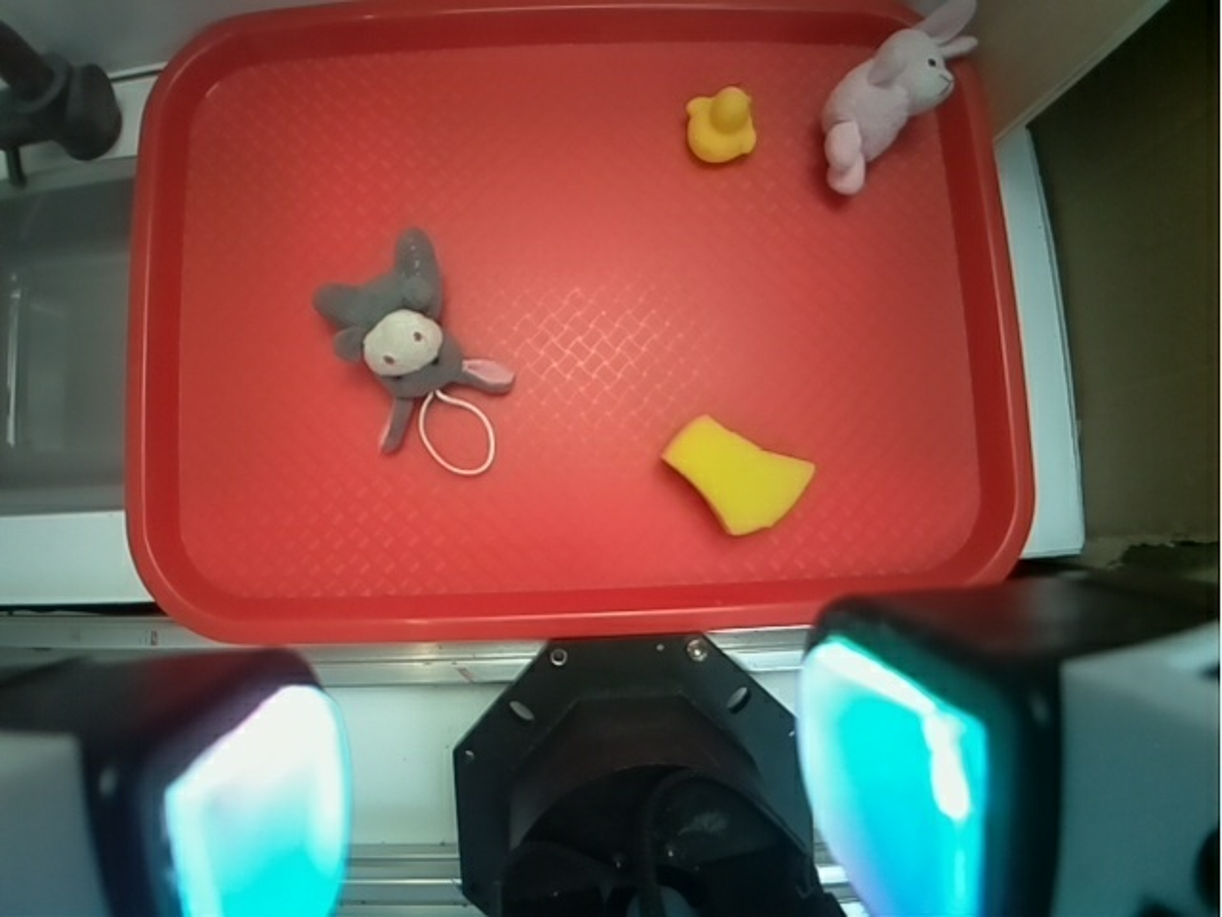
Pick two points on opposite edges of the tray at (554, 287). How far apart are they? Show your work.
Physical span ≈ 40.0 cm
Edges: (132, 325), (1014, 312)
Span in the image = sqrt((1014 - 132)^2 + (325 - 312)^2) = 882 px
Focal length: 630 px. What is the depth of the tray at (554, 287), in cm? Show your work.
Distance = focal length * physical span / span in the image = 630 * 40.0 / 882 = 28.6 cm
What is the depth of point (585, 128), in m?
0.291
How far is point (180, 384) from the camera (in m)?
0.280
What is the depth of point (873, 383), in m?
0.288
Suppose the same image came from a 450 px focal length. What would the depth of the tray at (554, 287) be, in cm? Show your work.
Distance = focal length * physical span / span in the image = 450 * 40.0 / 882 = 20.4 cm
